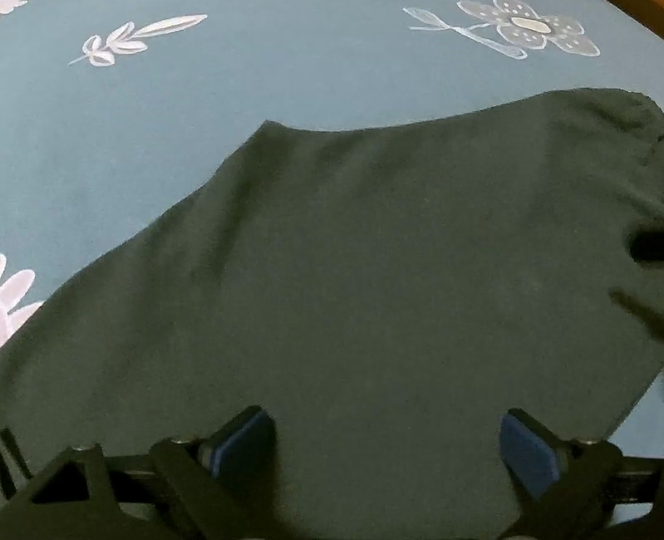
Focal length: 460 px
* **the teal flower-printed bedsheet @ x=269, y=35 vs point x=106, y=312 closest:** point x=106, y=312
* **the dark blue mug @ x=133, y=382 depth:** dark blue mug not visible
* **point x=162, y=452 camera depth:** 97 millimeters
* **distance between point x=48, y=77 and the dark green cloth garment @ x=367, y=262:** 317 millimeters
